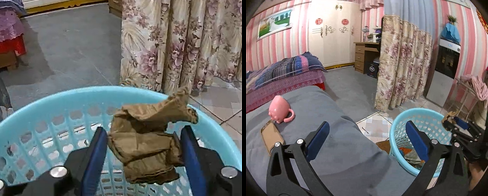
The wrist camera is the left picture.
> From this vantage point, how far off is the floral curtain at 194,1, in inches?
About 28.8 in from the camera.
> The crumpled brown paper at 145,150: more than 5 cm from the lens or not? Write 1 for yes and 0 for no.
1
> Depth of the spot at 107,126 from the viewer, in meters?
That's 0.285 m.
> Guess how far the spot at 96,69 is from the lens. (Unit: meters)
Its depth is about 1.315 m.
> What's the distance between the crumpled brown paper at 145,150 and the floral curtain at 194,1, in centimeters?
Straight line: 77.5 cm.
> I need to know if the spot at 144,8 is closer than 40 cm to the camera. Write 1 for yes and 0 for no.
0
